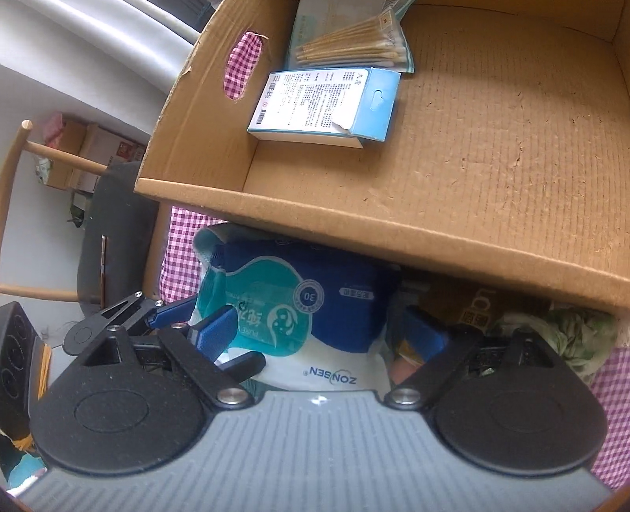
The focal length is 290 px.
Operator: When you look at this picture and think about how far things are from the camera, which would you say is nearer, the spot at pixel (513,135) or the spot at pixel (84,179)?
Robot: The spot at pixel (513,135).
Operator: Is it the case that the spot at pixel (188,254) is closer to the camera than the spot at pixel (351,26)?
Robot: No
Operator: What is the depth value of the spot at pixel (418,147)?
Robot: Looks like 220 millimeters.
